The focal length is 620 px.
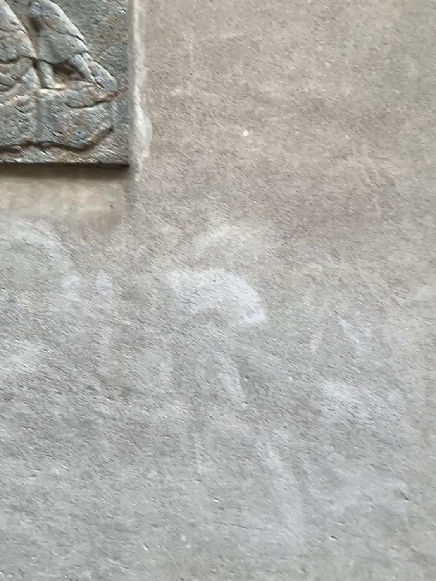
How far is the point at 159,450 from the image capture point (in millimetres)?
2029

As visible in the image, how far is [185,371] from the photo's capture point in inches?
79.9

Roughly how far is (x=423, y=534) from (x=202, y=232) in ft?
3.98

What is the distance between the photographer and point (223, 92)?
2.01 meters

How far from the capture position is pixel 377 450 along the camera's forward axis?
2048mm

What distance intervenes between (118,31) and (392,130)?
37.8 inches

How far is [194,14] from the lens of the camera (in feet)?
6.55

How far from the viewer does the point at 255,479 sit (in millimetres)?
2036

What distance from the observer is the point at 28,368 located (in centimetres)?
201

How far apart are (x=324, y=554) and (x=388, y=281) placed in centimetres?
90

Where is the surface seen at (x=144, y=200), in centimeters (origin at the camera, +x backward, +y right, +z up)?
(-200, -24, 29)

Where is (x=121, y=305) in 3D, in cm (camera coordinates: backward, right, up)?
(-201, -31, -5)

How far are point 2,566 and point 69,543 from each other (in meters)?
0.22

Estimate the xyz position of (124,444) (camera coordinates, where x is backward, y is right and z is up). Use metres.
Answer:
(-2.02, -0.30, -0.49)

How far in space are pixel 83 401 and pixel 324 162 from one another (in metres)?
1.10

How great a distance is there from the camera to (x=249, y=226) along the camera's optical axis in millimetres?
2021

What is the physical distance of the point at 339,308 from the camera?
203cm

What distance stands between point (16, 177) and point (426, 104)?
1.37m
